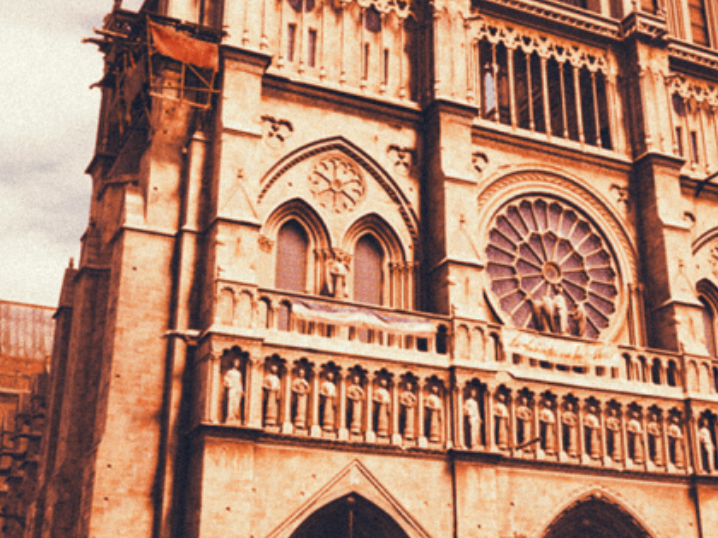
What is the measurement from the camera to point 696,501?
31.6 meters

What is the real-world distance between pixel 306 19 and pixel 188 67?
4.97m

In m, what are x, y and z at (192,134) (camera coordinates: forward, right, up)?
(30.16, -4.47, 3.67)

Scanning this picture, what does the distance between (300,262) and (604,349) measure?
9269mm

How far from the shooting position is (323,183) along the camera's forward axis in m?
32.0

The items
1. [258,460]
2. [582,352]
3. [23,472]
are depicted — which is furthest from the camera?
[23,472]

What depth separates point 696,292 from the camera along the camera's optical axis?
120ft

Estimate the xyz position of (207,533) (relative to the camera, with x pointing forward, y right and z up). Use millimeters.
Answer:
(25794, -3349, -5899)

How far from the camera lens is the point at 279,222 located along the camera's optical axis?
31198mm

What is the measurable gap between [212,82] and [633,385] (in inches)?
583

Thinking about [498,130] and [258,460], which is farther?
[498,130]

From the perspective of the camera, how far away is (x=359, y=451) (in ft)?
92.2

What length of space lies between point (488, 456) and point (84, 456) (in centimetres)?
1019

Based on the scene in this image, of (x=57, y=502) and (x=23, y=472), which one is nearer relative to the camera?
(x=57, y=502)

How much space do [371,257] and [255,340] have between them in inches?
241

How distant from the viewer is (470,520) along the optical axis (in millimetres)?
28578

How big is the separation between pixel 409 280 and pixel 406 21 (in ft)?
28.8

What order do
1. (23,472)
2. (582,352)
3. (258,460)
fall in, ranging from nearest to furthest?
(258,460) < (582,352) < (23,472)

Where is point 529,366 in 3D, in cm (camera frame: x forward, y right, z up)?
(3154, 485, -274)

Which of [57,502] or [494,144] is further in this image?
[494,144]

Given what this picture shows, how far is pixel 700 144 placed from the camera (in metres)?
38.8

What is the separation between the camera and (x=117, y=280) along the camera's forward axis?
92.6ft

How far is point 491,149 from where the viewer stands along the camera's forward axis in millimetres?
34999
